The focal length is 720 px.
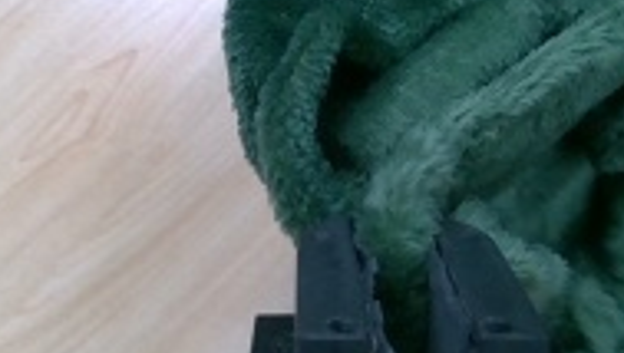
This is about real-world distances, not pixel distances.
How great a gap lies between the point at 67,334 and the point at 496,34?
16.9cm

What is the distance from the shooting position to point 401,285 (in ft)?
0.31

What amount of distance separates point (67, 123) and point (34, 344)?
0.09 metres

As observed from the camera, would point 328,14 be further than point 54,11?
No

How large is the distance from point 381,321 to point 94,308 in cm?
16.4

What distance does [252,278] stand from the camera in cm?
22.8

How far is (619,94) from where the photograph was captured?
0.15 metres

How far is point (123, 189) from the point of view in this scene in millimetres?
254

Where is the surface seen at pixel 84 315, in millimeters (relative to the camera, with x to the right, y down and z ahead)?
(-74, 45, 230)

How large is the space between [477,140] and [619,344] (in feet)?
0.31

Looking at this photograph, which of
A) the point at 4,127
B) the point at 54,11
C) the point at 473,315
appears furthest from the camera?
the point at 54,11

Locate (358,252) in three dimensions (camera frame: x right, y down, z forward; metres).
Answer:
(0.006, 0.010, 0.094)

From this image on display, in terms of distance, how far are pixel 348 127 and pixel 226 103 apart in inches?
6.17

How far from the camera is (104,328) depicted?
0.23 m

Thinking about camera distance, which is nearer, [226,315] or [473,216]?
[473,216]

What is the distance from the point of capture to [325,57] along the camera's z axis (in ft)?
0.35

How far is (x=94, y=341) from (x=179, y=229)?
46 millimetres

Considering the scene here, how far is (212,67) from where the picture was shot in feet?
0.91

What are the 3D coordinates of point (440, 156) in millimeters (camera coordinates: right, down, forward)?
(18, -3, 100)

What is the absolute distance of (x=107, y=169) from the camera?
26.0 cm

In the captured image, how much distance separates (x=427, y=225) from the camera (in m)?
0.10

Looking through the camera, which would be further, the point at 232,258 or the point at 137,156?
the point at 137,156

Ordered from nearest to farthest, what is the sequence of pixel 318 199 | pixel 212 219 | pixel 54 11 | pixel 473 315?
pixel 473 315
pixel 318 199
pixel 212 219
pixel 54 11
